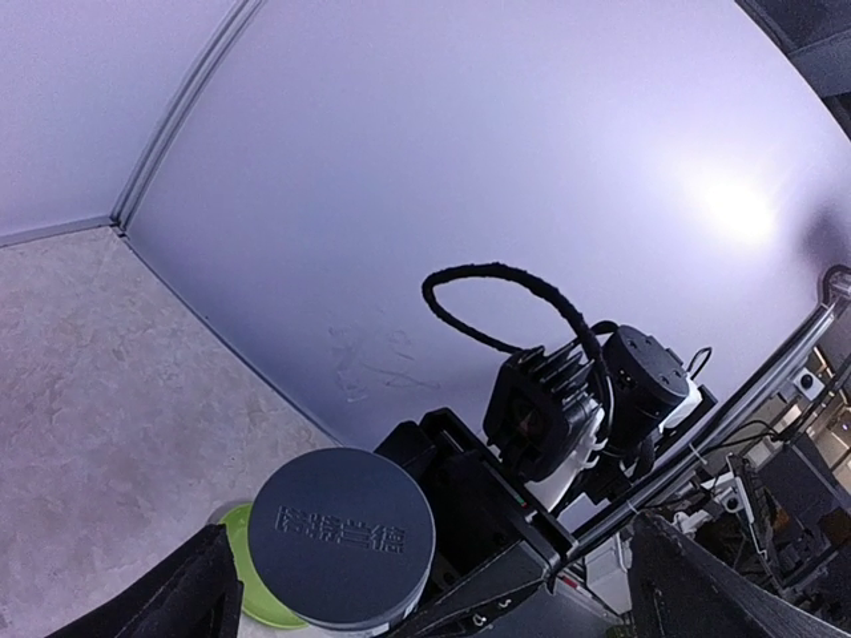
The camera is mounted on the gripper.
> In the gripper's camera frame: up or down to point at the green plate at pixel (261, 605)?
Down
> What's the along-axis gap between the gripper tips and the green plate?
6.5 inches
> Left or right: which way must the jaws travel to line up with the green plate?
Left
